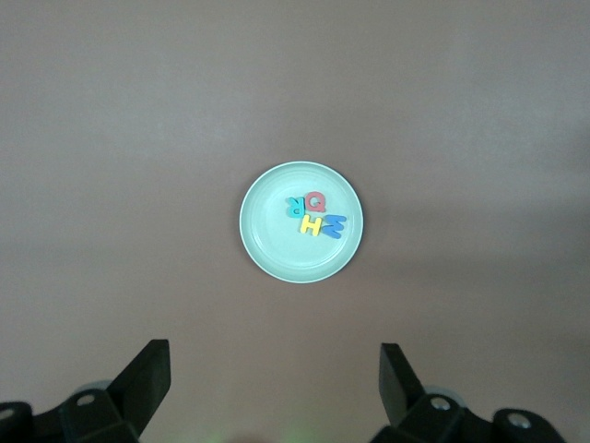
What would you say the width of the mint plate is? [cm] No need to be exact.
20 cm
